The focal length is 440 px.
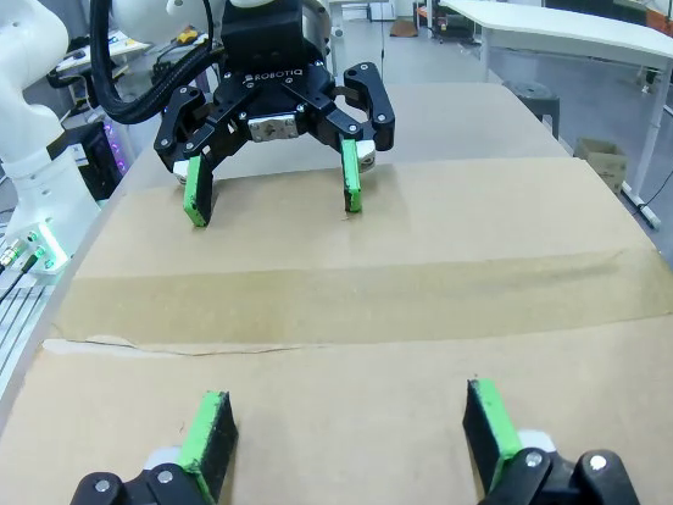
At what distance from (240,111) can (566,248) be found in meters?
0.207

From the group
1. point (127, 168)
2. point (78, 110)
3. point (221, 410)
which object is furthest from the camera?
point (78, 110)

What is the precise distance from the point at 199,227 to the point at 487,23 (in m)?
1.226

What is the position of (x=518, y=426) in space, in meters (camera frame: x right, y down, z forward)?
(0.062, 0.058, 0.133)

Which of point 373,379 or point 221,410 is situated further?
point 373,379

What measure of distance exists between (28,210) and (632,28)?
2031 mm

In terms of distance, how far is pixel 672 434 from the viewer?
0.118 metres

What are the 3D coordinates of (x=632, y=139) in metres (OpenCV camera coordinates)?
(1.774, -0.694, 2.178)

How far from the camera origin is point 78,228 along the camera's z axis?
23.30 inches

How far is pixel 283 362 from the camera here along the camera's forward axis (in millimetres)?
162

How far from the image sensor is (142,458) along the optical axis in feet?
0.431

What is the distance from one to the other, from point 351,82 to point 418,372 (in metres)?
0.195

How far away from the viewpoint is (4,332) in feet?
1.685

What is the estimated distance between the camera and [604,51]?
3.718 ft

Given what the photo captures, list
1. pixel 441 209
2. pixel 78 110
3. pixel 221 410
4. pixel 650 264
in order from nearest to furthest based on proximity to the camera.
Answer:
1. pixel 221 410
2. pixel 650 264
3. pixel 441 209
4. pixel 78 110

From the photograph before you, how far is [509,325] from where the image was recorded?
0.167 meters

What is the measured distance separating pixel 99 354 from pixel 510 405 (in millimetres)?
166

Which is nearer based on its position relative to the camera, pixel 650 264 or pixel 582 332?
pixel 582 332

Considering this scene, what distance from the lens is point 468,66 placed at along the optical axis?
10.342 ft

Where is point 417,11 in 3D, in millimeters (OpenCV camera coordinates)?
(831, -2467, 4010)

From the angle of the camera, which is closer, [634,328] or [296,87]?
[634,328]

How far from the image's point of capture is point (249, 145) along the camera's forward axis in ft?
1.891

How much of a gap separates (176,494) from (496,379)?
114 mm
